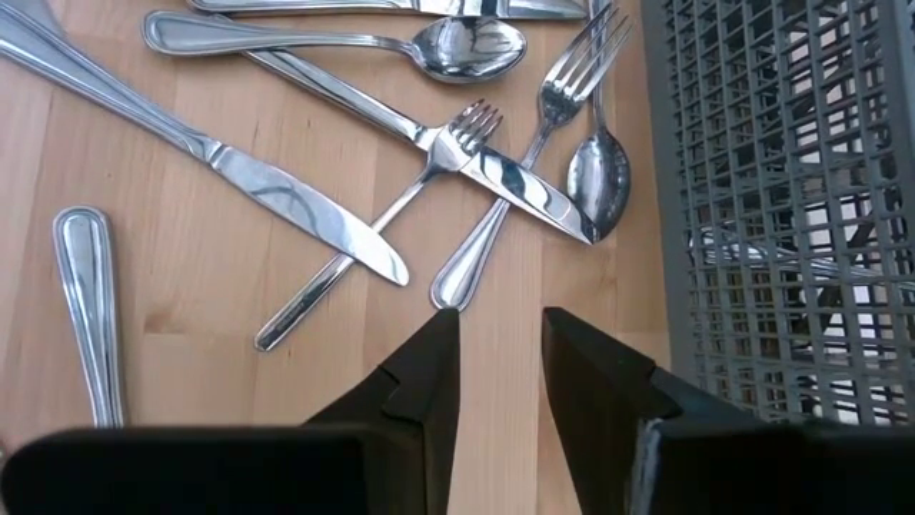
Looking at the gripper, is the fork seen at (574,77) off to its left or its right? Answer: Right, that's it.
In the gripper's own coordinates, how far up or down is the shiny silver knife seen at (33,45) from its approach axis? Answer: Move 7.0 cm up.
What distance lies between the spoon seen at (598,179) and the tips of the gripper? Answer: I estimate 17.6 cm.
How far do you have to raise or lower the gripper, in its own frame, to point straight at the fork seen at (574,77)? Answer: It's 5.7 cm up in the gripper's frame.
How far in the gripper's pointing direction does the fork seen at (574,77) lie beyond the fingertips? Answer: About 19.5 cm, forward only.
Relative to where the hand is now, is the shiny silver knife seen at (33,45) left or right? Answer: I'd say left.
